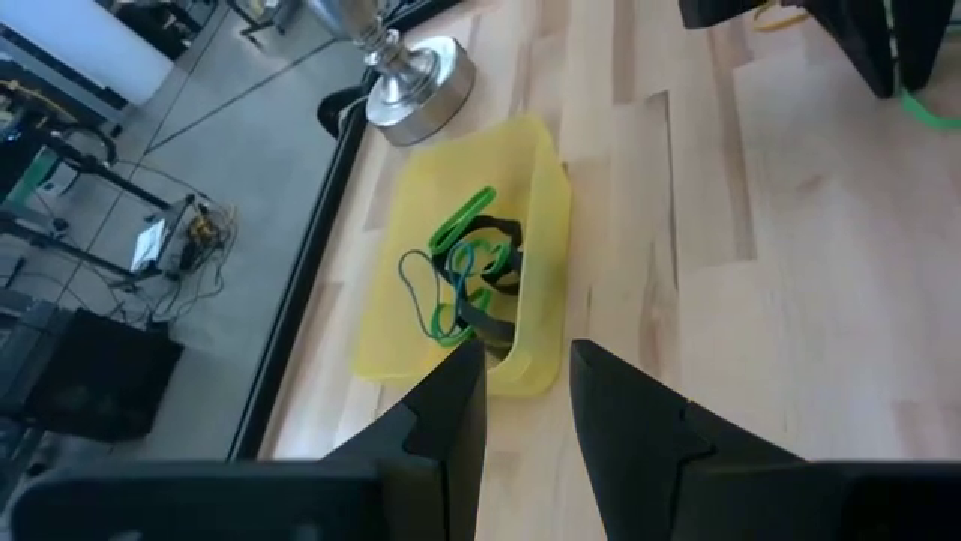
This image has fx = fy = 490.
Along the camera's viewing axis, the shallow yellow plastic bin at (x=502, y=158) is 38 centimetres out.
